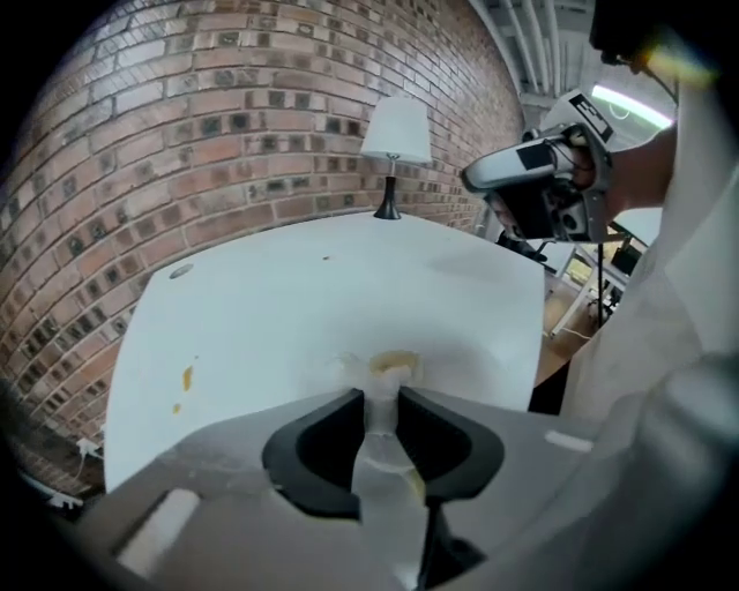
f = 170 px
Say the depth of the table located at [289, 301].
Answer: Roughly 0.193 m.
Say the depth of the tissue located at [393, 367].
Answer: Roughly 0.111 m.
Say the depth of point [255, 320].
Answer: Roughly 0.166 m.
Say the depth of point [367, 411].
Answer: Roughly 0.093 m.
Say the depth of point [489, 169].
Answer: Roughly 0.110 m.
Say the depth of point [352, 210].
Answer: Roughly 0.590 m.
